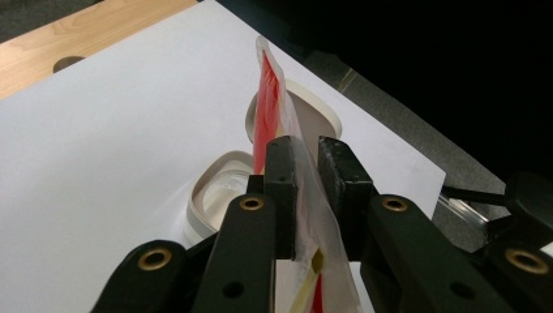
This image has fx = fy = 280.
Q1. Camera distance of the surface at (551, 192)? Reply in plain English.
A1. Depth: 14.8 inches.

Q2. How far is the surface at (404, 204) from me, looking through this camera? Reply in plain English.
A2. 2.9 inches.

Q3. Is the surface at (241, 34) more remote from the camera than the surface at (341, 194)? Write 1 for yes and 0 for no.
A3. 1

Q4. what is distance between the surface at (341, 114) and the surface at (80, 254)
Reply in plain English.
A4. My estimate is 14.9 inches.

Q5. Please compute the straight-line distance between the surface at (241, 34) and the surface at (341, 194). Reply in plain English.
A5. Approximately 17.8 inches.

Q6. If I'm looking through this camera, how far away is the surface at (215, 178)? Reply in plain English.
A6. The camera is 9.8 inches from the surface at (215, 178).

